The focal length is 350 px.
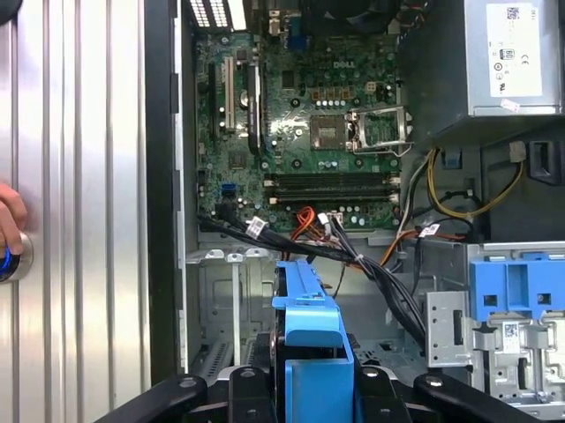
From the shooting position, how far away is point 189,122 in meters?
0.392

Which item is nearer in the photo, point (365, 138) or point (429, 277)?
point (429, 277)

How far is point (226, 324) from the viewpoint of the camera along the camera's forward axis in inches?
16.93

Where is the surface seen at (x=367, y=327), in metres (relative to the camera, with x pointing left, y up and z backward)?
(-0.109, -0.140, -0.437)

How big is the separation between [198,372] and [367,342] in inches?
8.37

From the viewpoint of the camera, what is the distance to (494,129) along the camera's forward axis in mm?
324

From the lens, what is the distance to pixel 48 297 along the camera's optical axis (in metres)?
0.434

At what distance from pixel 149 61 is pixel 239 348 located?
9.37 inches

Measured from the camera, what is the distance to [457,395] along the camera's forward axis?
10.2 cm

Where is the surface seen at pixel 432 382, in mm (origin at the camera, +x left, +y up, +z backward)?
(-48, -53, -109)

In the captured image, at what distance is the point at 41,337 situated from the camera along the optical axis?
43.3 cm

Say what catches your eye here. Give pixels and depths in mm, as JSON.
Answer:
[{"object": "taller cage", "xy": [516, 295], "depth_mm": 273}, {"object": "board", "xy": [300, 114], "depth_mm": 424}]

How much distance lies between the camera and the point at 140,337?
1.433 feet

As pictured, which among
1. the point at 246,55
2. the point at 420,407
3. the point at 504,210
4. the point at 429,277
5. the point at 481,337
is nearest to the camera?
the point at 420,407

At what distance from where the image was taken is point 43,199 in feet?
1.431

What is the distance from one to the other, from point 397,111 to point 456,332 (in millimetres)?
250

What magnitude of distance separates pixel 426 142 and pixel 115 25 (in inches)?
16.13

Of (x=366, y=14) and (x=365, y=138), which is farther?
(x=365, y=138)
